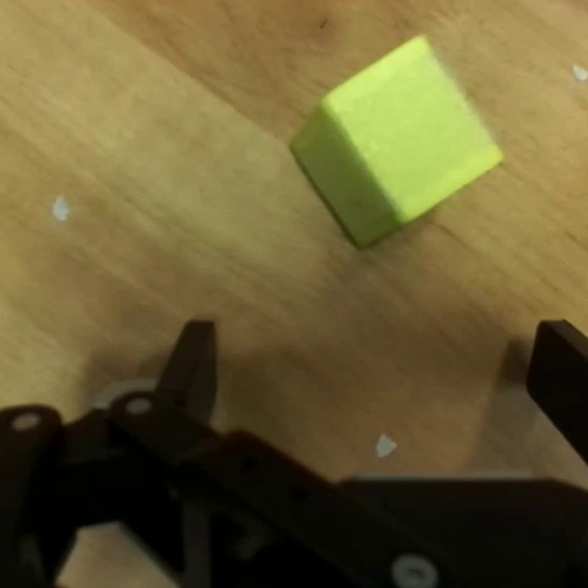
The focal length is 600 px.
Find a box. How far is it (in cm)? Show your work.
Pixel: (400, 139)
Endpoints: (317, 192), (464, 95)
Span in pixels = √((464 − 317)² + (192 − 95)²) = 176 px
Physical span ≈ 4.3 cm
Distance = focal length × physical span ÷ span in pixels = 600 × 4.3 ÷ 176 = 14.7 cm
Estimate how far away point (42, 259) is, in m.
0.159
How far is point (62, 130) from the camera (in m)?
0.160
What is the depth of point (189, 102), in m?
0.162
